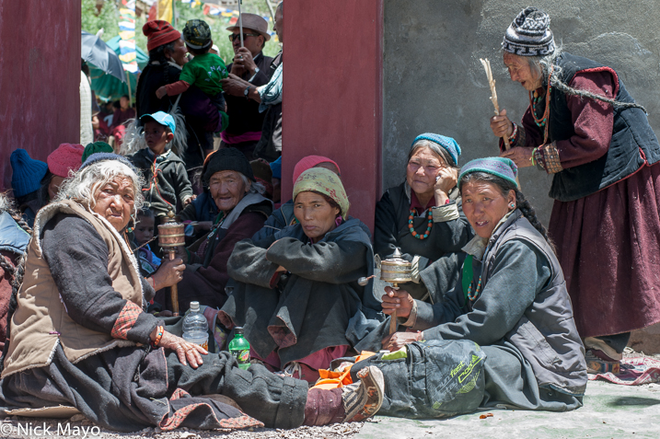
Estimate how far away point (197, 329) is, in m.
8.02
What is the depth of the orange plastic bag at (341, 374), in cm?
760.5
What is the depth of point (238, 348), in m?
7.91
